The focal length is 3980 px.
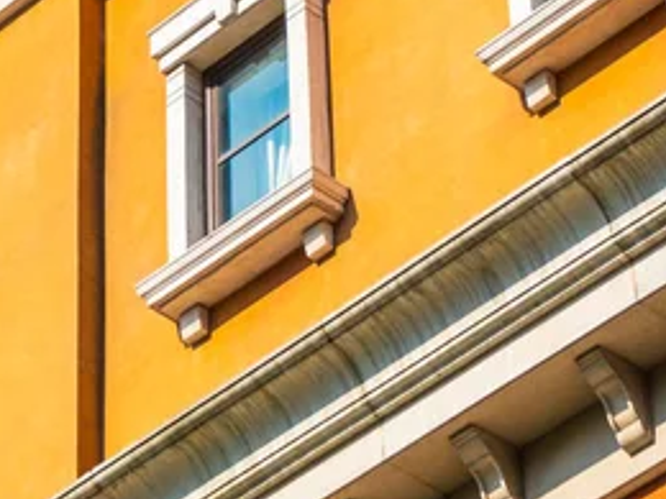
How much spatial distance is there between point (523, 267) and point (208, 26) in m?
3.56

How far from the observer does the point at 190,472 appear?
18420 millimetres

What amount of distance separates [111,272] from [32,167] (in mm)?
1000

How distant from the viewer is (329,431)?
17.8 metres

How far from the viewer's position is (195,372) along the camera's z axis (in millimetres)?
19632

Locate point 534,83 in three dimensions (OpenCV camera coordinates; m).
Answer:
(0.94, -0.78, 18.51)

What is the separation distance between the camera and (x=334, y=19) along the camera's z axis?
20.0 meters

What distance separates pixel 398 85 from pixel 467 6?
1.77 feet

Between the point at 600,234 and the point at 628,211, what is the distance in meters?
0.16

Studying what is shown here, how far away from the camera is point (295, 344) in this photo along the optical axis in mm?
17898

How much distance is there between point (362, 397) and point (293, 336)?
1.26 meters

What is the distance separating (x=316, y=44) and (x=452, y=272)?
2.65 meters

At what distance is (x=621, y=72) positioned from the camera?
18201mm

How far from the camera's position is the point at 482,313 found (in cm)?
1740

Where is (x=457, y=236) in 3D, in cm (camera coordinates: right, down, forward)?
(55, -6, 1747)

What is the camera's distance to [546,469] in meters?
17.4

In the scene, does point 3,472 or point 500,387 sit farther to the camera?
point 3,472

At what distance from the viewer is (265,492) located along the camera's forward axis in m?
18.0

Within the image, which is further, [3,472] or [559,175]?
[3,472]

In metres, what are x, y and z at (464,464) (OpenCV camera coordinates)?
(0.58, 0.95, 17.52)
